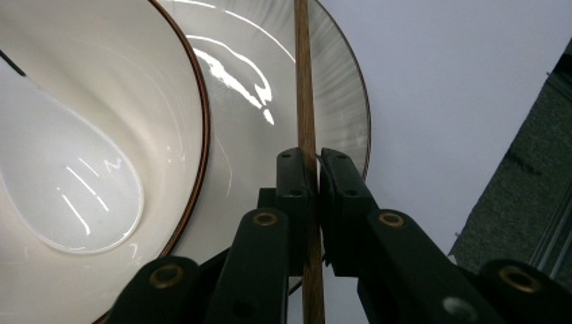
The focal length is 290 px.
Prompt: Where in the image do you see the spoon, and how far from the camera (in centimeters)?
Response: (x=68, y=189), 10.9 cm

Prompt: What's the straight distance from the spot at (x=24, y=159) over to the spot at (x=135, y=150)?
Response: Somewhere around 3.6 cm.

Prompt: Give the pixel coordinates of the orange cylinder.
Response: I can't spot any orange cylinder.

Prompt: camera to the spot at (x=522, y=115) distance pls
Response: I'd say 17.3 cm.

